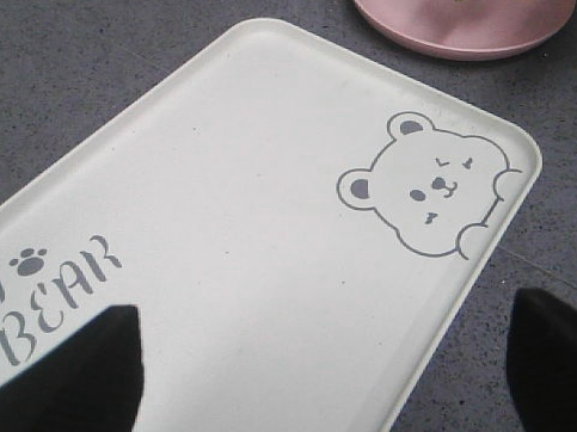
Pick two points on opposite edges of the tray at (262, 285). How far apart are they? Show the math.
True size ≈ 26.6 cm
Endpoints: (54, 164), (419, 376)
Size in pixels = √((419 - 54)² + (376 - 164)²) = 422 px
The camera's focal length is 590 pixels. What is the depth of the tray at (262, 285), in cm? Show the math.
Depth = focal length · true size / size in pixels = 590 · 26.6 / 422 = 37.2 cm
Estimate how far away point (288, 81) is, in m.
0.461
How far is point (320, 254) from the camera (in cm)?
36.7
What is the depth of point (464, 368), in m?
0.329
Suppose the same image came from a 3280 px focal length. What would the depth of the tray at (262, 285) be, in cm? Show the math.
Depth = focal length · true size / size in pixels = 3280 · 26.6 / 422 = 206.7 cm
